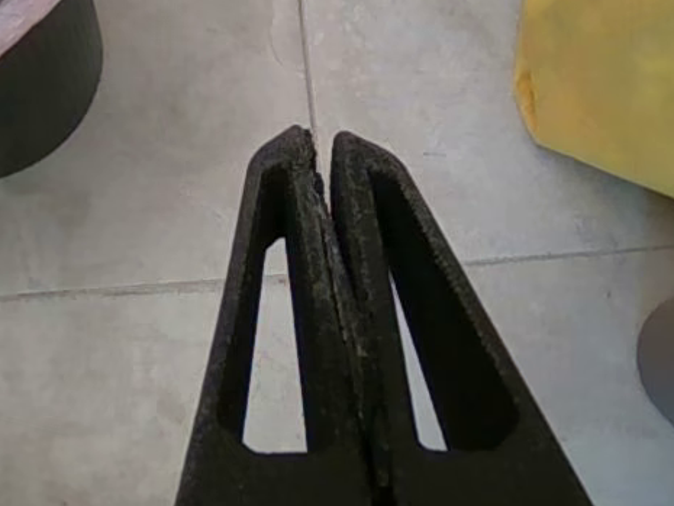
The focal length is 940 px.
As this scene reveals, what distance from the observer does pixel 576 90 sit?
0.65 m

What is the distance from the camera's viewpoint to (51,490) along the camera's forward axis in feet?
2.07

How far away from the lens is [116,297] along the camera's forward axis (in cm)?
66.5

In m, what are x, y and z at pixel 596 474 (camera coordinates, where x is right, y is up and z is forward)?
(0.178, -0.154, 0.669)

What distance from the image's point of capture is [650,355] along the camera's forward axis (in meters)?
0.67

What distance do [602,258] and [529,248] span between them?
0.05 m

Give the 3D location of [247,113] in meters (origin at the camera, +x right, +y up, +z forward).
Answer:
(-0.071, 0.106, 0.700)

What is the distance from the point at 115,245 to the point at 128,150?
0.244ft

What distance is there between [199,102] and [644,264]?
35.4cm

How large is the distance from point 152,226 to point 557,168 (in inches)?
12.11

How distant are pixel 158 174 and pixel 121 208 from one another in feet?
0.12

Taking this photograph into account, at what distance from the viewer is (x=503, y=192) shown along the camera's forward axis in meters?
0.71

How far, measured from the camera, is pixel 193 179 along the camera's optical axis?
691 mm

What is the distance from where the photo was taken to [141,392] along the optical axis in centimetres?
65.1

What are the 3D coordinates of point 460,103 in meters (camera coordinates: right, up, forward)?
(0.092, 0.115, 0.716)

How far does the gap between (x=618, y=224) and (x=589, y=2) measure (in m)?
0.17

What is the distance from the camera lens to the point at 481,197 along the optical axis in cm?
70.3

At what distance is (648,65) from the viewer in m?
0.60
